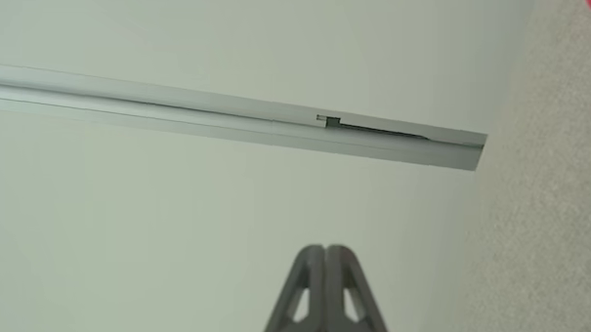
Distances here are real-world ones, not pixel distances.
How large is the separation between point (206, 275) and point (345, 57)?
18.40 inches

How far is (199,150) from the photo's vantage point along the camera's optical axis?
76.3cm

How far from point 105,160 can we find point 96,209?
100 mm

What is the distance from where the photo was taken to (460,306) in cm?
37.3

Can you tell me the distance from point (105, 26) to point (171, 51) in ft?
0.292

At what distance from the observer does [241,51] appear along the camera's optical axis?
0.686m

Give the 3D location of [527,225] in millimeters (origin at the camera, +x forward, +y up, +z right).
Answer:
(285, -36, 144)

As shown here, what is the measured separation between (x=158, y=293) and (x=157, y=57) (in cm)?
44.9

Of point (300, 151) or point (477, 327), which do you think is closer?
point (477, 327)

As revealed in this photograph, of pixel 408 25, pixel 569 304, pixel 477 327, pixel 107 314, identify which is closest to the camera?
pixel 569 304

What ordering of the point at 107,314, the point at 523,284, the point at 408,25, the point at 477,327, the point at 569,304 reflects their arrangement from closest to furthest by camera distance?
the point at 569,304, the point at 523,284, the point at 477,327, the point at 408,25, the point at 107,314

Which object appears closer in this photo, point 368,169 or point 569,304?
point 569,304

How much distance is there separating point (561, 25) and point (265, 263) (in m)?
0.655

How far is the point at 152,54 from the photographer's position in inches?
27.55

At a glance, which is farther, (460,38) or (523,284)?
(460,38)

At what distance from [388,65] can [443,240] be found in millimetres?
317

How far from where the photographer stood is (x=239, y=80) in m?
0.707

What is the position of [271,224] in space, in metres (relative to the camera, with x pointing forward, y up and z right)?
(0.817, -0.099, -0.041)

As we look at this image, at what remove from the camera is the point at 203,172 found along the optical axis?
78.1 cm

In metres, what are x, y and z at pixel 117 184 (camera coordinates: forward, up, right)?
(0.804, -0.031, -0.286)

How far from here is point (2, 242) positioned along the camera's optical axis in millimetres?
882

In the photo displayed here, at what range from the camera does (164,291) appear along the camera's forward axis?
909mm

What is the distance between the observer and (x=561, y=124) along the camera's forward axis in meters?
0.269
